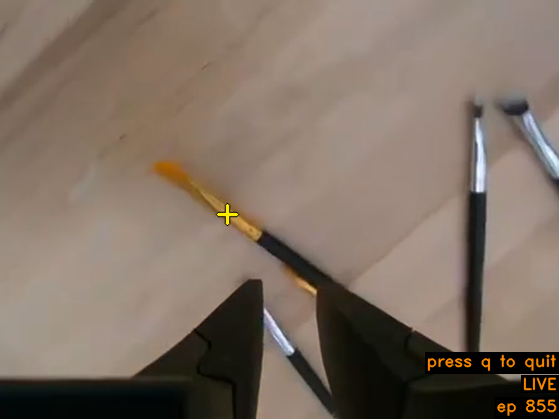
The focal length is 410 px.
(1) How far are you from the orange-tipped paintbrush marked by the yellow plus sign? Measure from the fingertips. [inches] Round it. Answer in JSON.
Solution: {"answer_in": 2}
